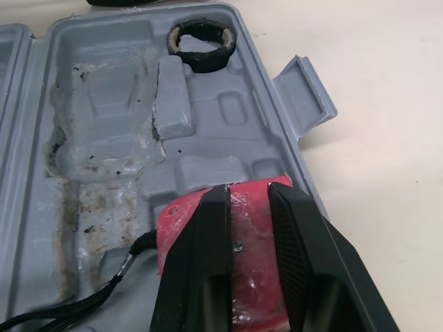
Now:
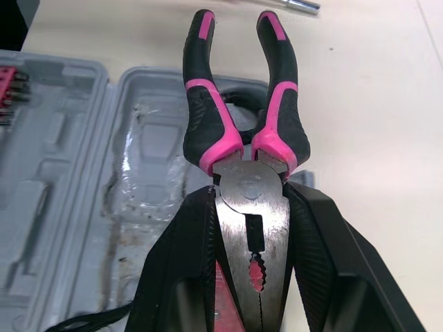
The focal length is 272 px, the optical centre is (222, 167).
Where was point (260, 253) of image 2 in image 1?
moved
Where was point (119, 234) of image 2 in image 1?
[79, 200]
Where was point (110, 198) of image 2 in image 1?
[59, 160]
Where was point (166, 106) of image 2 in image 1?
[113, 56]
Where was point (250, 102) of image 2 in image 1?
[210, 28]
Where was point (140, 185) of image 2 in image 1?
[99, 141]
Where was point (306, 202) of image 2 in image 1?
on the gripper
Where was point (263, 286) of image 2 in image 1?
moved
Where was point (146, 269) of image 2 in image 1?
on the gripper
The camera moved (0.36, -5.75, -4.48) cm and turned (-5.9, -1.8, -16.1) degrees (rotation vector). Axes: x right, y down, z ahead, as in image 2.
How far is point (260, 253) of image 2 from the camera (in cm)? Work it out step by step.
Same point in image 1: it moved, so can't triangulate
Estimated depth: about 7.7 cm
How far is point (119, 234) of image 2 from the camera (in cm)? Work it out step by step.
Same point in image 1: (79, 200)
Lens distortion: small
Without the rotation = (79, 200) rotated by (5.9, 1.8, 16.1) degrees = (90, 133)
Shift in y = 133 - 234 = -101 px
Pixels from centre = 133 - 167 = -34 px
Depth = (focal length * move down - pixels from centre * move ahead) / shift = (272 * (-5.75) - (-34) * (-4.48)) / (-101) = (-1564 - 152.32) / (-101) = -1716.32 / (-101) = 17.0 cm
